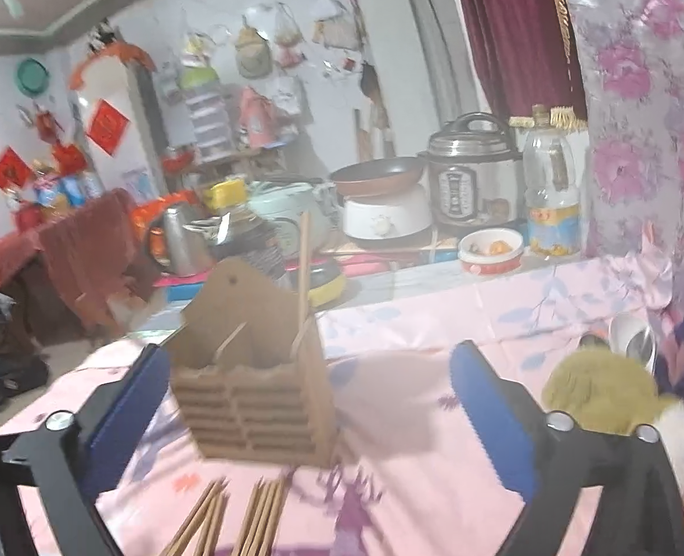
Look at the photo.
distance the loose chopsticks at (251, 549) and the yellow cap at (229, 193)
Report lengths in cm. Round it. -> 32 centimeters
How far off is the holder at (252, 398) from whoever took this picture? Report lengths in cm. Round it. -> 29 centimeters
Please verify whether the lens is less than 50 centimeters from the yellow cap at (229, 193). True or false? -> true
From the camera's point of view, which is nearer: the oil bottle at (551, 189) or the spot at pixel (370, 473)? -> the spot at pixel (370, 473)
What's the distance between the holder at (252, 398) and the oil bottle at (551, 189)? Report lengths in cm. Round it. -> 58 centimeters
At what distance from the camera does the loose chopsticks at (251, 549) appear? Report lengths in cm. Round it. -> 22 centimeters
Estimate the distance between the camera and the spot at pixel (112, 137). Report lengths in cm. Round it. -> 198 centimeters
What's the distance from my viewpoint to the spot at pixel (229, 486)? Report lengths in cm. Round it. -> 29 centimeters
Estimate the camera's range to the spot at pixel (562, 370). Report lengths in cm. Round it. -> 26 centimeters
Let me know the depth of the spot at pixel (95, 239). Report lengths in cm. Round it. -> 159 centimeters
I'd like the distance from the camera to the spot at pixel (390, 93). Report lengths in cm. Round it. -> 194 centimeters
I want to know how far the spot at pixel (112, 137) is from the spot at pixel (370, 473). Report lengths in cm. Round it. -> 261 centimeters
